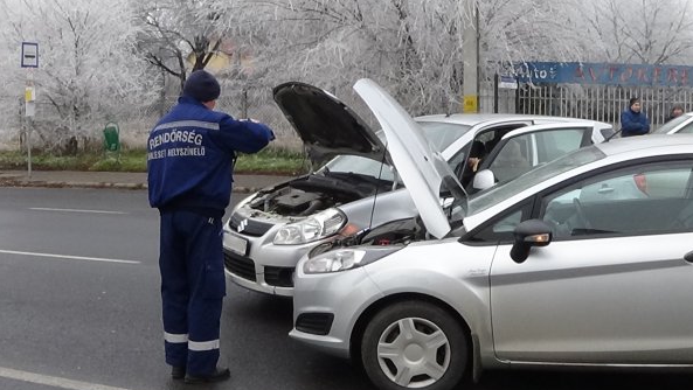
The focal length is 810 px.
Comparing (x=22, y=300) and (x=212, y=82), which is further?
(x=22, y=300)

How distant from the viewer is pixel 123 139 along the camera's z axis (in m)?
23.6

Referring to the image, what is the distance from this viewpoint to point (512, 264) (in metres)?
4.31

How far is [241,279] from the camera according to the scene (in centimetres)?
619

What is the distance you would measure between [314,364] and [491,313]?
4.61ft

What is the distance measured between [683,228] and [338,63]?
1295cm

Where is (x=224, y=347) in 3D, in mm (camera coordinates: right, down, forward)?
(-853, 1070, 5660)

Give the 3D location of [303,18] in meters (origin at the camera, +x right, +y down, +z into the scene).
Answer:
(-0.91, -3.73, 17.08)

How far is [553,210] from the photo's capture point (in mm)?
4440

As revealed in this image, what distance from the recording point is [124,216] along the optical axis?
12592mm

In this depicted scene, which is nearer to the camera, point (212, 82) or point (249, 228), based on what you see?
point (212, 82)

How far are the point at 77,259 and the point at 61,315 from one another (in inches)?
98.0

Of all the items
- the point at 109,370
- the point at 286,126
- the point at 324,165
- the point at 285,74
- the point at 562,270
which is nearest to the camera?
the point at 562,270

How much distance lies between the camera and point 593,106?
1939cm

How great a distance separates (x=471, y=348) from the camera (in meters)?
4.47

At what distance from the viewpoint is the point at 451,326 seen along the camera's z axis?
4.42m

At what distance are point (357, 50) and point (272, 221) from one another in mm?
11244

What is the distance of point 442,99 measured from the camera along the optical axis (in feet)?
56.1

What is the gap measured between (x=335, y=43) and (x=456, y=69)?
2.69m

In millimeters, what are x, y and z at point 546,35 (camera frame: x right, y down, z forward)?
(4153, -3316, 16872)

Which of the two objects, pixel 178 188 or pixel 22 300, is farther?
pixel 22 300

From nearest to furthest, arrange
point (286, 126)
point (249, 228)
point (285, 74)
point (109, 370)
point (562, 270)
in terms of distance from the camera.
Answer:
point (562, 270) < point (109, 370) < point (249, 228) < point (285, 74) < point (286, 126)

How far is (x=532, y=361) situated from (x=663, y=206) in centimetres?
109
